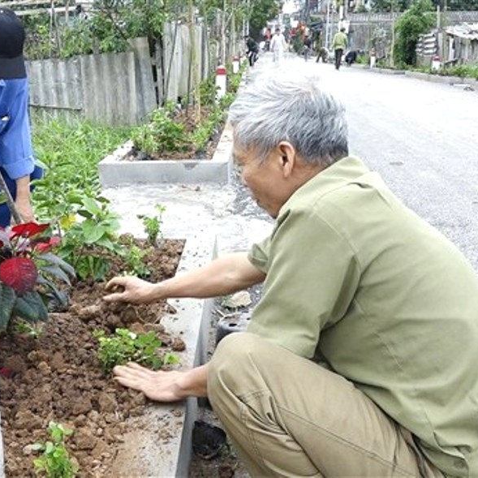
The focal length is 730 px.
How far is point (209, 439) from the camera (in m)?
2.63
